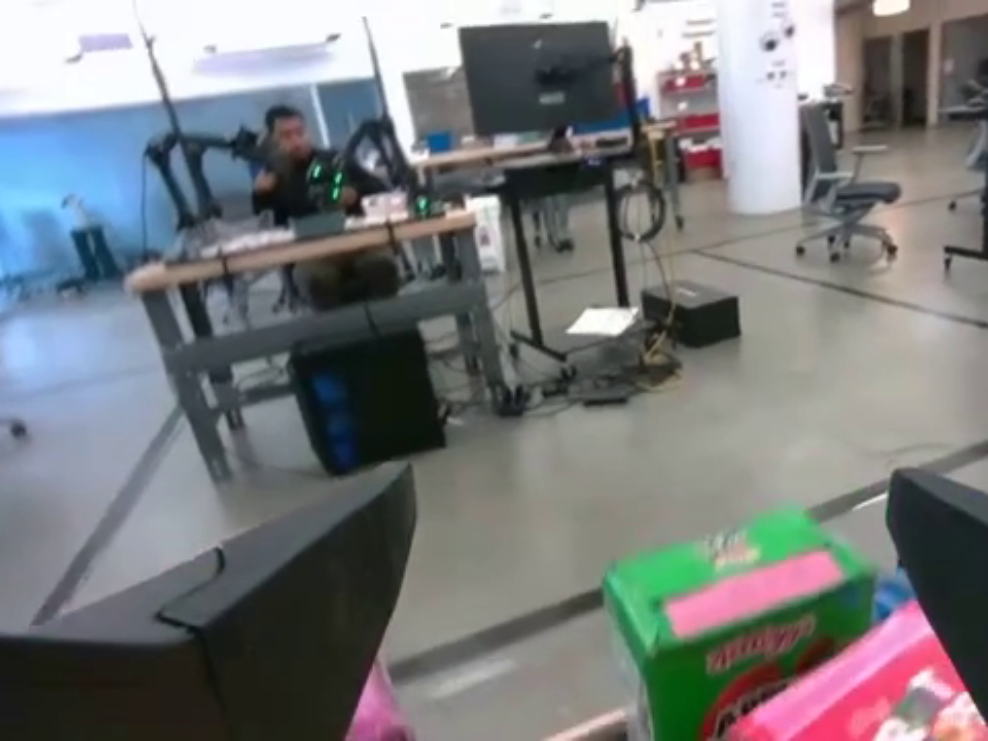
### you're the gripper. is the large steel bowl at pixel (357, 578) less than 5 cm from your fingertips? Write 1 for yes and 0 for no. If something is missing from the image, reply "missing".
missing

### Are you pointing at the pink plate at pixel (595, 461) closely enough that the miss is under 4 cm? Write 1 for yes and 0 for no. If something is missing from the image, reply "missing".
missing

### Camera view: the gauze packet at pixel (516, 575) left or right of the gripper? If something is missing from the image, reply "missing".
missing

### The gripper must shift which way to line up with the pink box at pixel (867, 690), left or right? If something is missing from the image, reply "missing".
right

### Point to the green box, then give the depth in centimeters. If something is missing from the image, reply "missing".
(746, 614), 18.7 cm

